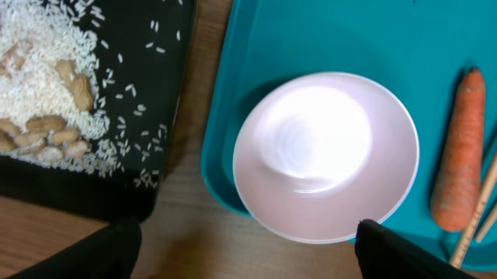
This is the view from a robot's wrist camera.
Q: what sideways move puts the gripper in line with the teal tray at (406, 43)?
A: 11.5 centimetres right
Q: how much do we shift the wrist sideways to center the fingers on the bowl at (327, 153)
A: 6.1 centimetres right
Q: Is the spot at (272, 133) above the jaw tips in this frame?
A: Yes
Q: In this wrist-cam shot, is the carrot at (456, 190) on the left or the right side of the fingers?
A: Right
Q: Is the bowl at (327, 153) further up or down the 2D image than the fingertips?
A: Up
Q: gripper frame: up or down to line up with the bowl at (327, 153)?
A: Down
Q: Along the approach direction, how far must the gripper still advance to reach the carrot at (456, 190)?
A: About 8.5 centimetres
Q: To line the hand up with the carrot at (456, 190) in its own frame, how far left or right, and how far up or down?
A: 15.9 centimetres right and 4.7 centimetres down
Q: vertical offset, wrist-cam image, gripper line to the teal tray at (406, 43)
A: 5.6 centimetres up
